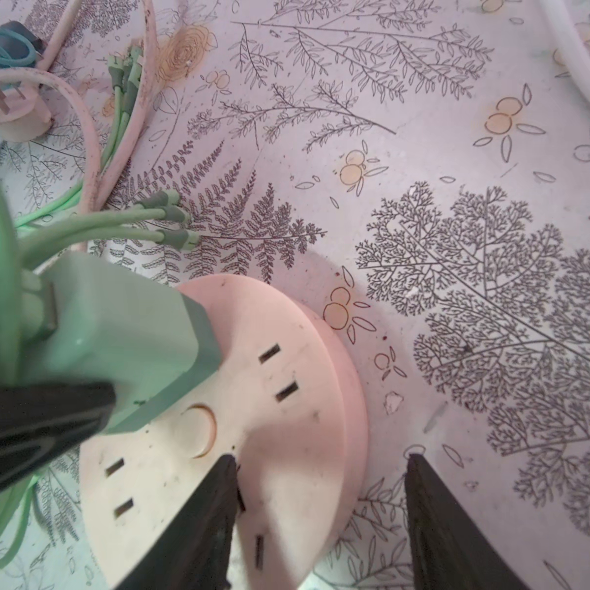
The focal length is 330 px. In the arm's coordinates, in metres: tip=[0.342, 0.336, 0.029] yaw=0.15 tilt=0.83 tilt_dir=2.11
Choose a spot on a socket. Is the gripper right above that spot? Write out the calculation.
Socket: pixel (280, 398)
Where the gripper would land: (319, 475)
Gap right in the image ≈ -0.009 m
Gap up in the image ≈ 0.020 m
Image right, in the arm's axes = (cos(yaw), sin(yaw)) = (cos(0.15), sin(0.15)) = (0.989, 0.149)
Image up, in the arm's axes = (-sin(yaw), cos(yaw)) = (-0.149, 0.989)
Move = gap right · image right + gap up · image up = -0.009 · (0.989, 0.149) + 0.020 · (-0.149, 0.989) = (-0.012, 0.018) m
Goal = tip + move = (0.342, 0.336) + (-0.012, 0.018) = (0.330, 0.354) m
Distance to move = √((-0.012)² + 0.018²) = 0.022 m
Lined up (within 0.02 m)? 0.022 ≥ 0.02, so no
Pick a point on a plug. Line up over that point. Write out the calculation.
Plug: pixel (18, 115)
Where the gripper would land: (319, 475)
Gap right in the image ≈ -0.217 m
Gap up in the image ≈ 0.188 m
Image right, in the arm's axes = (cos(yaw), sin(yaw)) = (cos(0.15), sin(0.15)) = (0.989, 0.149)
Image up, in the arm's axes = (-sin(yaw), cos(yaw)) = (-0.149, 0.989)
Move = gap right · image right + gap up · image up = -0.217 · (0.989, 0.149) + 0.188 · (-0.149, 0.989) = (-0.243, 0.154) m
Goal = tip + move = (0.342, 0.336) + (-0.243, 0.154) = (0.099, 0.490) m
Distance to move = √((-0.243)² + 0.154²) = 0.288 m
Lined up before the move (within 0.02 m)? 0.288 ≥ 0.02, so no
